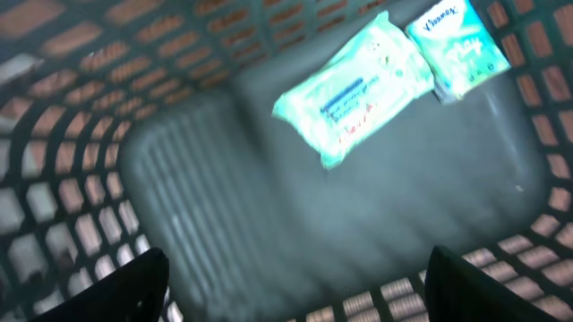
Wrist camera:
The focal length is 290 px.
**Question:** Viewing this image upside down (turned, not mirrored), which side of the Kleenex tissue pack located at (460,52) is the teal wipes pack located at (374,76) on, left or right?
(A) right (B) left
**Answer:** A

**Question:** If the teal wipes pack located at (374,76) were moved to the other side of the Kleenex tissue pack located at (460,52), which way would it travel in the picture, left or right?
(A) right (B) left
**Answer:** A

